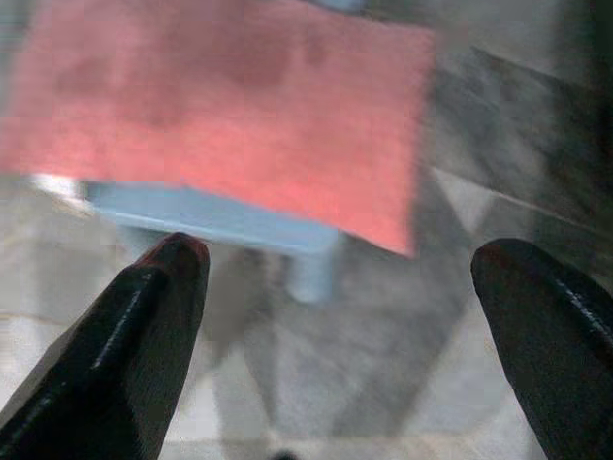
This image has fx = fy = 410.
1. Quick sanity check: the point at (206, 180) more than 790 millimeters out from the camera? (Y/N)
N
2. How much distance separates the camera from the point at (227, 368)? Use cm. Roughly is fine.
67 centimeters
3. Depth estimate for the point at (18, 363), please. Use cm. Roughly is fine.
66 centimeters
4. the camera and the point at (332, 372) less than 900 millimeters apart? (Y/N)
Y
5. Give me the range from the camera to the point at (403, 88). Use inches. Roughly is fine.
16 inches
